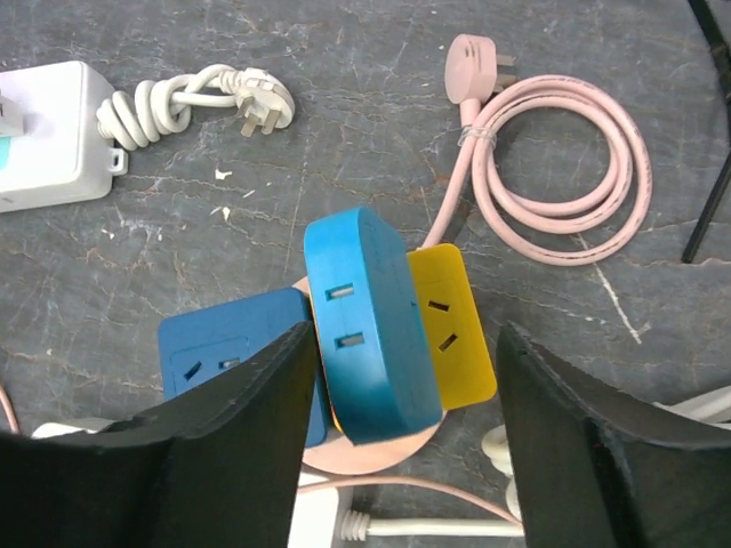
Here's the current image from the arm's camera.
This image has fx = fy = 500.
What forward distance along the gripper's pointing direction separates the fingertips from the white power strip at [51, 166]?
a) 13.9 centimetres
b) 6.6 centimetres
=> a)
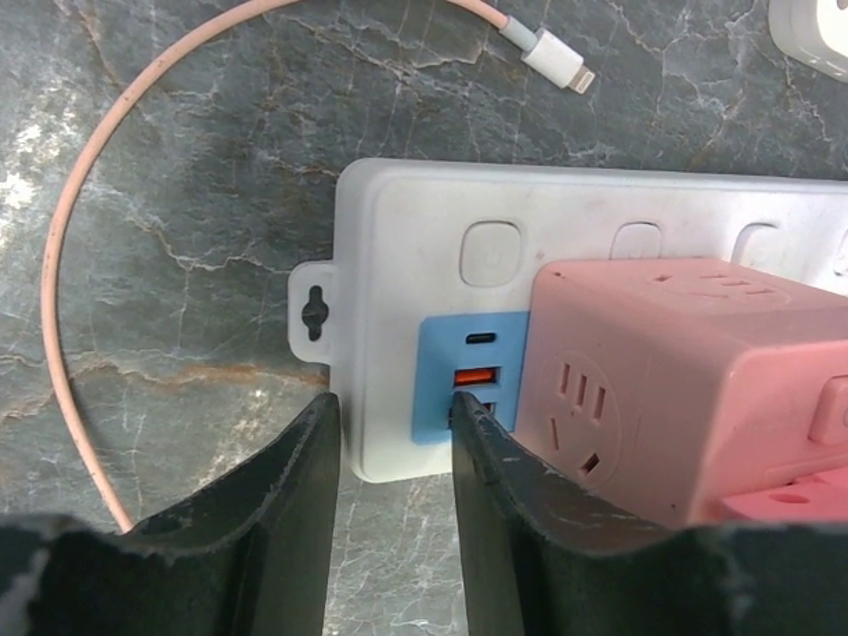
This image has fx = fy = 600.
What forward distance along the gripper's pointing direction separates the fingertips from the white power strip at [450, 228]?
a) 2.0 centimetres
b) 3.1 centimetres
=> a)
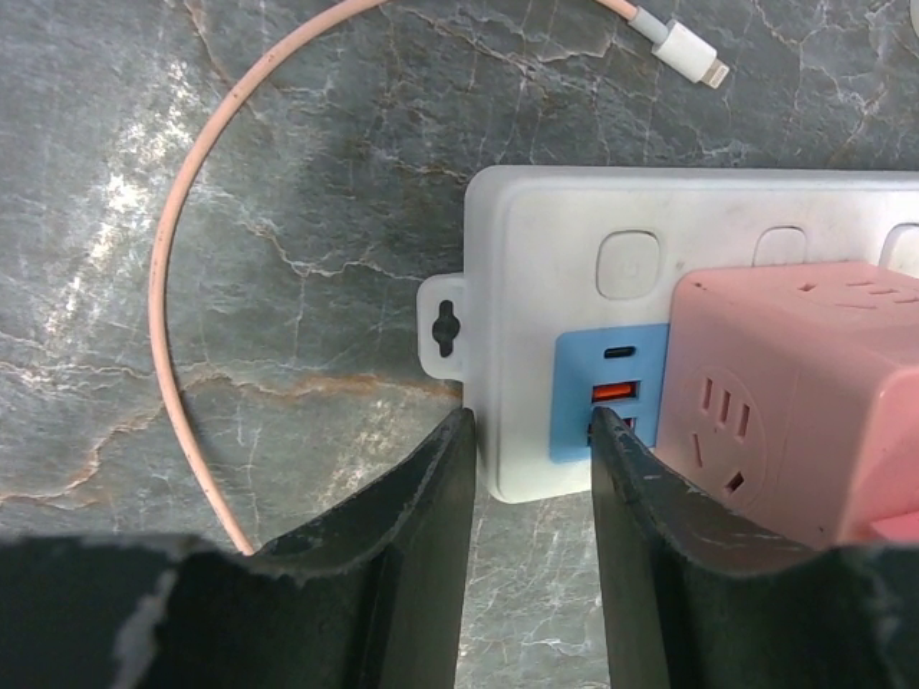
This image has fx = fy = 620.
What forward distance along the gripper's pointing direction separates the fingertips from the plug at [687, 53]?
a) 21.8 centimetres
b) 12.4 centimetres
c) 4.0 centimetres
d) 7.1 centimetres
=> d)
